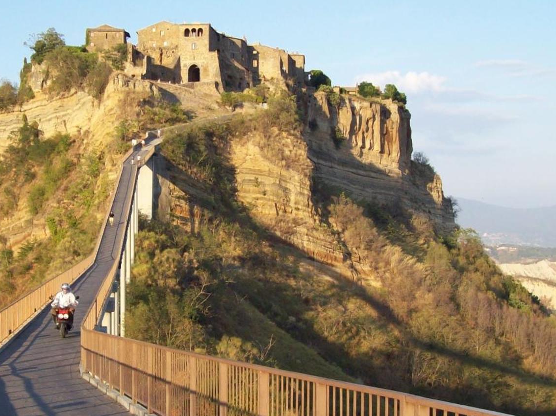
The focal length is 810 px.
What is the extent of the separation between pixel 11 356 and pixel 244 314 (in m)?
13.5

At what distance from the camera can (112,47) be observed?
5940 cm

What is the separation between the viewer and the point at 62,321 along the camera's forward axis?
63.1 feet

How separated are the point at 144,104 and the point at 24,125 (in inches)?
427

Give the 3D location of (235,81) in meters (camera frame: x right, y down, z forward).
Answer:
(-3.52, -10.26, 65.95)

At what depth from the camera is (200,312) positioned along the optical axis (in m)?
25.9

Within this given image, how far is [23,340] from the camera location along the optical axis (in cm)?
1927

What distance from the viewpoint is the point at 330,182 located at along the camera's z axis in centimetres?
5659

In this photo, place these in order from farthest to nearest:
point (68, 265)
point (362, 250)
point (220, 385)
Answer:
1. point (362, 250)
2. point (68, 265)
3. point (220, 385)

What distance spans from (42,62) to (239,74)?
56.6ft

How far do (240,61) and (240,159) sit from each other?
24375mm

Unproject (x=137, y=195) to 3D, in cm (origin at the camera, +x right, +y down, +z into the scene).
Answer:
(-544, -51, 3083)

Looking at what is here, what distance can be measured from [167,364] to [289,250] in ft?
104

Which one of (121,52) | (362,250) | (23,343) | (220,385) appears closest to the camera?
(220,385)

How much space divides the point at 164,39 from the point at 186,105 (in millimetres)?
14242

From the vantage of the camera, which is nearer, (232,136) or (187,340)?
(187,340)

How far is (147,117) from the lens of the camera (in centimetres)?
4563

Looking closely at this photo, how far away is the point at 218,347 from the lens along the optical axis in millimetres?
21929

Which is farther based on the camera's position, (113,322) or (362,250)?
(362,250)

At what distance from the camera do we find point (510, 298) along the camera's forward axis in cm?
5664

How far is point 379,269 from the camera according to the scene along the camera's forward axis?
46.3 metres

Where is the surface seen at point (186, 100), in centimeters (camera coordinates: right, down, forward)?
(-610, -717, 5369)

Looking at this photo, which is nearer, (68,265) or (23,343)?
(23,343)
